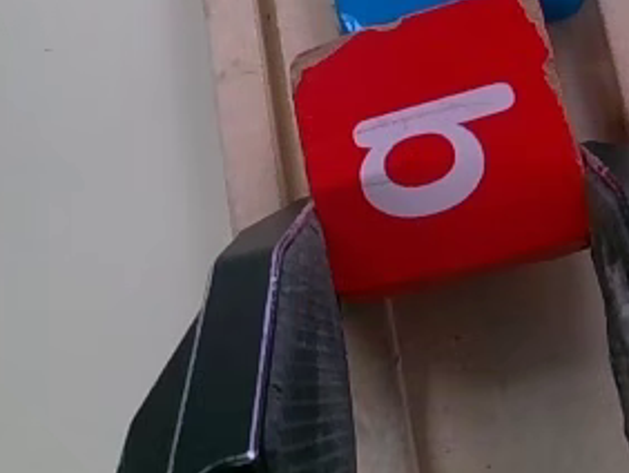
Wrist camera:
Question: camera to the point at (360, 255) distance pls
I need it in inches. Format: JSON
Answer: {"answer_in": 3.8}

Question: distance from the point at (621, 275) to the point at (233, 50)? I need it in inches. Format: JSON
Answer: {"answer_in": 2.6}

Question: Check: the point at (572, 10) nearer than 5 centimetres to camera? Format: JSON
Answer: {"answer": false}

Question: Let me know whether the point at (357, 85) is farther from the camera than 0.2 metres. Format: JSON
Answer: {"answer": false}

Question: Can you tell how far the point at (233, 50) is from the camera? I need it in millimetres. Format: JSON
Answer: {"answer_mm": 121}

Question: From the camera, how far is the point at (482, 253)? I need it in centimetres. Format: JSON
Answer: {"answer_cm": 9.4}

